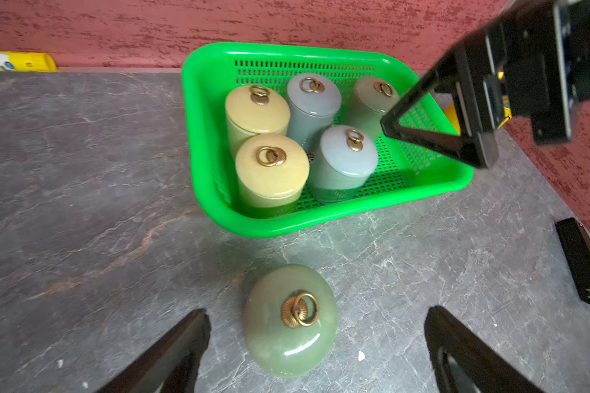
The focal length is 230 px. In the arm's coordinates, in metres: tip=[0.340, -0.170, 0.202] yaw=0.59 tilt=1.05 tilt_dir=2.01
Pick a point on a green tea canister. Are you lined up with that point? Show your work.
Green tea canister: pixel (289, 320)
Spot straight below the gripper: (283, 328)
Gap right in the image ~ 0.004 m
Gap up in the image ~ 0.006 m
Image right, in the arm's axes = (cos(yaw), sin(yaw)) = (cos(0.59), sin(0.59)) = (0.831, 0.556)
Image up, in the arm's axes = (-sin(yaw), cos(yaw)) = (-0.556, 0.831)
Move = gap right * image right + gap up * image up = 0.004 * (0.831, 0.556) + 0.006 * (-0.556, 0.831) = (0.000, 0.007) m
New position = tip + move = (0.340, -0.170) + (0.000, 0.007) = (0.340, -0.163) m
Length of the move = sqrt(0.000**2 + 0.007**2) = 0.007 m
Lined up (within 0.02 m)? 0.007 < 0.02, so yes
